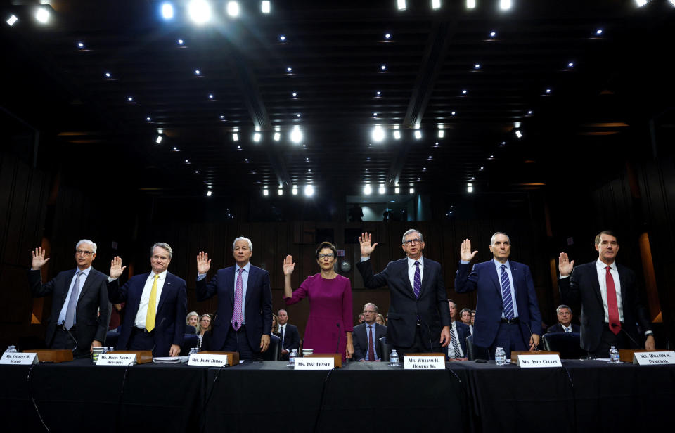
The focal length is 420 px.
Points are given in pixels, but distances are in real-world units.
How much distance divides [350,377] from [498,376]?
0.68 metres

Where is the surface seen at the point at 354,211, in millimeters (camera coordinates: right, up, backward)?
(514, 157, -12484)

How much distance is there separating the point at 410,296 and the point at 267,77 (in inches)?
199

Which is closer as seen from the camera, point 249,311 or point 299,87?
point 249,311

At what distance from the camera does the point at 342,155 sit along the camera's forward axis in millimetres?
9867

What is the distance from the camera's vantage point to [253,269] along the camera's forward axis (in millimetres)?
3348

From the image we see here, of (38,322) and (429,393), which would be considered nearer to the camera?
(429,393)

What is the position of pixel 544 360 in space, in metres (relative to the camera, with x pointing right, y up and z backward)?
(1.00, -0.70, -2.03)

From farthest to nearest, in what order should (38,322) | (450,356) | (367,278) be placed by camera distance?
(38,322), (450,356), (367,278)

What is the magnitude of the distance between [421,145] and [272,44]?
14.0ft

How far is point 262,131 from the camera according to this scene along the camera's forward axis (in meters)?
8.59

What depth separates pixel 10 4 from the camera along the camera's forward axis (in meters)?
5.17

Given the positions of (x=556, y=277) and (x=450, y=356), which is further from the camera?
(x=556, y=277)

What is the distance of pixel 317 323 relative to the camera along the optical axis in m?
3.24

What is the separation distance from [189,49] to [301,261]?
706 centimetres

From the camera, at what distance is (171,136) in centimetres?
878

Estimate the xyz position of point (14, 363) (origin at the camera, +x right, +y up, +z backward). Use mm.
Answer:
(-1642, -745, -2125)

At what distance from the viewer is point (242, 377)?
76.0 inches

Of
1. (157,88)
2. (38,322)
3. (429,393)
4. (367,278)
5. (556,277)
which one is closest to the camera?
(429,393)

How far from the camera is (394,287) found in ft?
9.83

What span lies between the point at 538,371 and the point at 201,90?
6.77 metres

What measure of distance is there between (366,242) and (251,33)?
4033 mm

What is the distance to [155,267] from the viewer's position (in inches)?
123
